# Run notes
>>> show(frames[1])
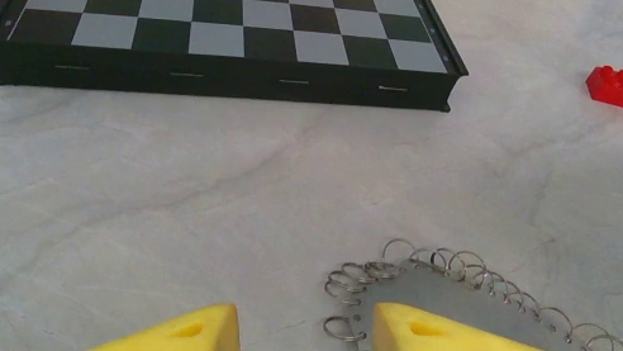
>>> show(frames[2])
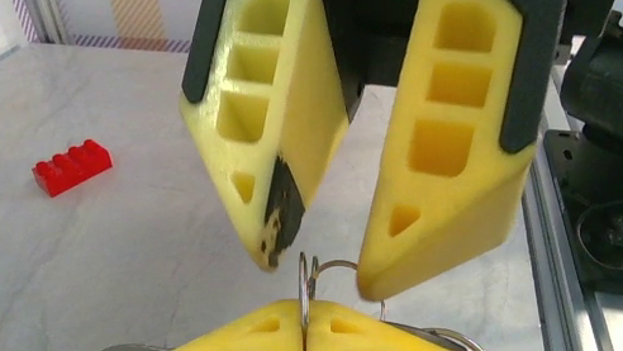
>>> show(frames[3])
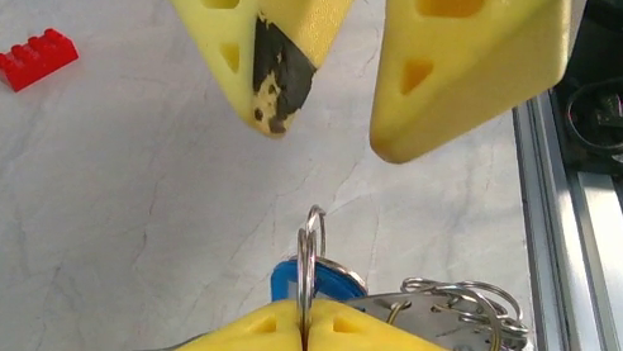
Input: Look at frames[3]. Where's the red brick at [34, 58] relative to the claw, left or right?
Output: left
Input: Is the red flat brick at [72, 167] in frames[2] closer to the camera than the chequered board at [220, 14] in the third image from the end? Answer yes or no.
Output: No
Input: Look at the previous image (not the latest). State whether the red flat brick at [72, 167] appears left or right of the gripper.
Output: left
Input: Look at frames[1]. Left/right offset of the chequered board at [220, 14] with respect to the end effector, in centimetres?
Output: left by 6.4
